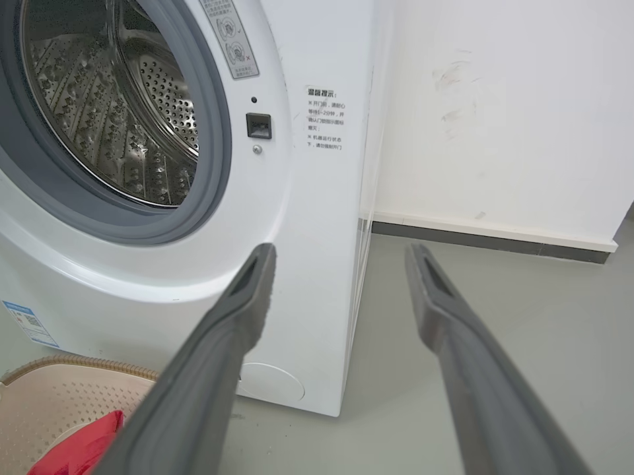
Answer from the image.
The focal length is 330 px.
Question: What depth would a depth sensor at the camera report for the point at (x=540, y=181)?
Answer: It's about 809 mm away.

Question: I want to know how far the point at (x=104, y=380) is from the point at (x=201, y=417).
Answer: It's about 540 mm.

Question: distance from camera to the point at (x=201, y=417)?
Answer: I'd estimate 62 mm.

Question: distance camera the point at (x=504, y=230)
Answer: I'd estimate 893 mm.

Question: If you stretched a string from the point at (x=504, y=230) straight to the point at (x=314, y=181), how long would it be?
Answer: Somewhere around 798 mm.

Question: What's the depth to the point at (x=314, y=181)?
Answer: Looks like 297 mm.

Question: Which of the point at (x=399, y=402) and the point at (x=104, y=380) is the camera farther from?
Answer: Farther: the point at (x=399, y=402)

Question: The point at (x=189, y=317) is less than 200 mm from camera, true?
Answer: No

